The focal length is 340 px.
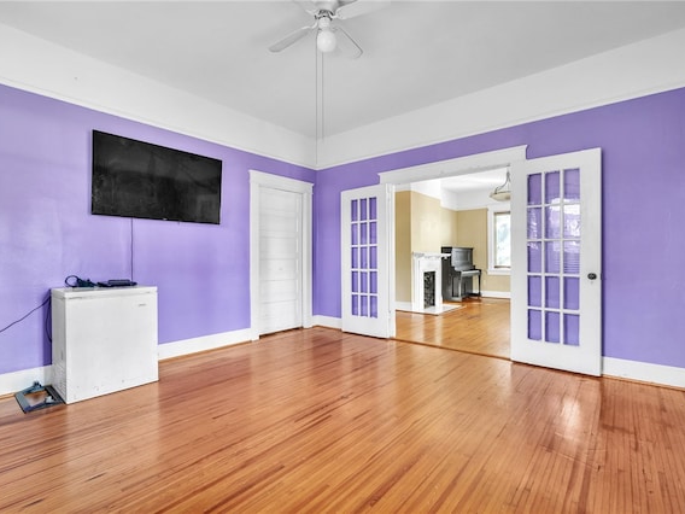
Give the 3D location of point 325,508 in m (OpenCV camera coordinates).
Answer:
(-0.08, 1.10, 1.50)

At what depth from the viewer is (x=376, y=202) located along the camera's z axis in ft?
15.9

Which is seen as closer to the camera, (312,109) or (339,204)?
(312,109)

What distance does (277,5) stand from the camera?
2586mm

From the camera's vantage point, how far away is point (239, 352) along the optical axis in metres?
4.03

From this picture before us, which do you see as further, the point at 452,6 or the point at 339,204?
the point at 339,204

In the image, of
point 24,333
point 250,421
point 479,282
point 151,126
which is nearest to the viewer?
point 250,421

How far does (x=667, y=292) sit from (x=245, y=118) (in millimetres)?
4819

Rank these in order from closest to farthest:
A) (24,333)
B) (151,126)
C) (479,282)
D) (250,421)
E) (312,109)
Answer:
(250,421) < (24,333) < (151,126) < (312,109) < (479,282)

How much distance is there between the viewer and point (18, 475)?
1.71 meters

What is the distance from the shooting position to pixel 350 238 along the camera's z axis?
5.11 m

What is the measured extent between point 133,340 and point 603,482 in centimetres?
333

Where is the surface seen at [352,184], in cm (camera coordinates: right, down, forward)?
(15, -110, 519)

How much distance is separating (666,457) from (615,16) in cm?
314

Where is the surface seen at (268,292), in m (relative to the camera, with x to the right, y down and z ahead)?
(-1.09, 0.52, 4.99)

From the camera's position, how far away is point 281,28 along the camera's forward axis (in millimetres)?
2873

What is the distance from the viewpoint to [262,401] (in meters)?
2.65

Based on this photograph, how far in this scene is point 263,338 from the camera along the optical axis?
187 inches

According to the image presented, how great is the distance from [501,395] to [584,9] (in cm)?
307

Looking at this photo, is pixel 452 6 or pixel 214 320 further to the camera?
pixel 214 320

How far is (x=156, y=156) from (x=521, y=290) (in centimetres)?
410

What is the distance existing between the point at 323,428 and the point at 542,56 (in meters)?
3.79

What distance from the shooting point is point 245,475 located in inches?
68.0
